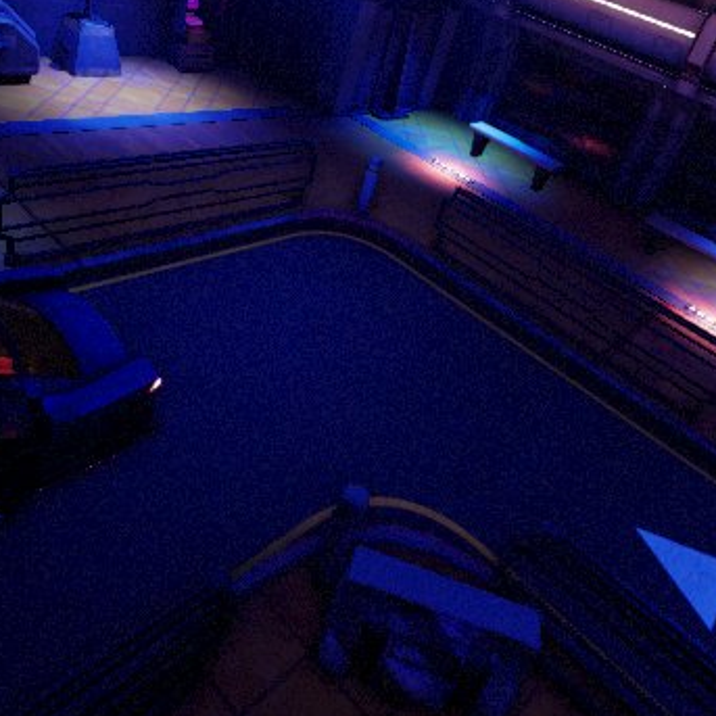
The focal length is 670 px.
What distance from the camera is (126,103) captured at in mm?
12814

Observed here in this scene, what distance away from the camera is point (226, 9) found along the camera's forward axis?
52.1ft

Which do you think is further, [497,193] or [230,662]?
[497,193]

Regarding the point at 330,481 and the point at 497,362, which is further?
the point at 497,362

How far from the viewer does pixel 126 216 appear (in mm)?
9667

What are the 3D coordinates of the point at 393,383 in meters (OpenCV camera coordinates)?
(0.47, 0.26, 8.68)

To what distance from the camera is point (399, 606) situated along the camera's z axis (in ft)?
16.9

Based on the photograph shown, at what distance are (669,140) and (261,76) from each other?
33.1 feet

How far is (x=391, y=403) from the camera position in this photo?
8.36 meters

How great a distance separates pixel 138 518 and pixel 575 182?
13986 mm

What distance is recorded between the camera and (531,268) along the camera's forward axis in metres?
11.9

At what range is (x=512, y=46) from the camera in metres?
16.6

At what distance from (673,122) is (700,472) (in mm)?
9401

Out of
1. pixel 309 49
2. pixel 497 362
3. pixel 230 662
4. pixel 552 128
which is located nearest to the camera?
pixel 230 662

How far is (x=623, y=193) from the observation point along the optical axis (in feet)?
52.6

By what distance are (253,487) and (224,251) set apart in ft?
14.2

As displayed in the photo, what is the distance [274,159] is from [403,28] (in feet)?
18.8

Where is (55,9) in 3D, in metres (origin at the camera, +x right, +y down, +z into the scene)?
(-6.27, -7.24, 13.14)

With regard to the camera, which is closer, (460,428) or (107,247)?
(460,428)

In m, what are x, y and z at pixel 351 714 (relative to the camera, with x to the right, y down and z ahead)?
(-0.03, 2.53, 5.34)

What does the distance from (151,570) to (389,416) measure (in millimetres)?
3220

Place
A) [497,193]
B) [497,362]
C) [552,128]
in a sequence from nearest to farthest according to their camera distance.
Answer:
[497,362], [497,193], [552,128]

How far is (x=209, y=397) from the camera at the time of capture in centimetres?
764
